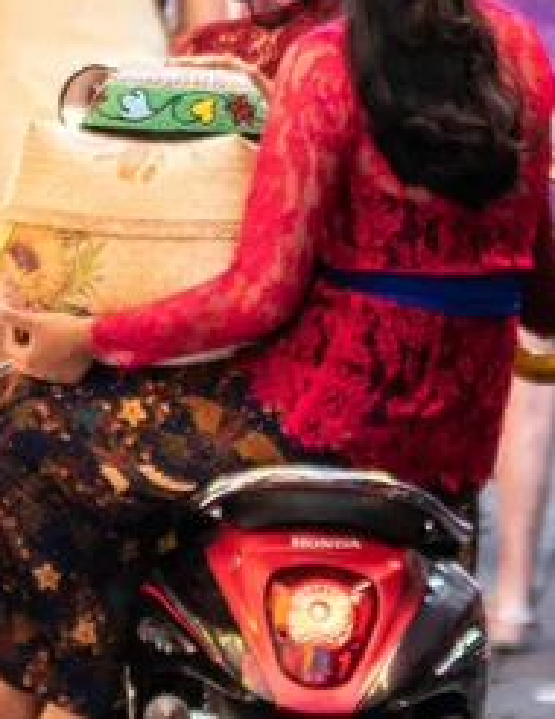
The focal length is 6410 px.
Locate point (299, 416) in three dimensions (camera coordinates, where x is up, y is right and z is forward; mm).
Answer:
(-80, 31, 9017)

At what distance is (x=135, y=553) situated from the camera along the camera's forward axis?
30.8 ft

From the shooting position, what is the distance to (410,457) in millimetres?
9108

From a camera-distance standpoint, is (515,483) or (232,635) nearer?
(232,635)

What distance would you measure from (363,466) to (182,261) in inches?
15.2

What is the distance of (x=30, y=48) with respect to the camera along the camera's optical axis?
1391cm

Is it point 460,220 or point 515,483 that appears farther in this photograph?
point 515,483

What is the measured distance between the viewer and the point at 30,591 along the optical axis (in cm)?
938

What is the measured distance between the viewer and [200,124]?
9095 mm

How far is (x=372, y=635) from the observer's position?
882cm

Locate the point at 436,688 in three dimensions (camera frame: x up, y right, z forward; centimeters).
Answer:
(-46, 22, 895)

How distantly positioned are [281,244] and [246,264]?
0.06 meters

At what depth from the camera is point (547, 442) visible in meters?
15.8

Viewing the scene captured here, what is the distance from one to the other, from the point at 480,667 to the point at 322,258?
0.67 m

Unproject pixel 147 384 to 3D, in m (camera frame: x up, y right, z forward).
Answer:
(-0.04, -0.18, 9.10)

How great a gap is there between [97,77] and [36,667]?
0.89 m

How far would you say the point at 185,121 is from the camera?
9082mm

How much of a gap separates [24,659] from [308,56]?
1115mm

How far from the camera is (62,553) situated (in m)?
9.29

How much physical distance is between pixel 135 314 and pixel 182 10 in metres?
5.25

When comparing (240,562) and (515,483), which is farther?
(515,483)
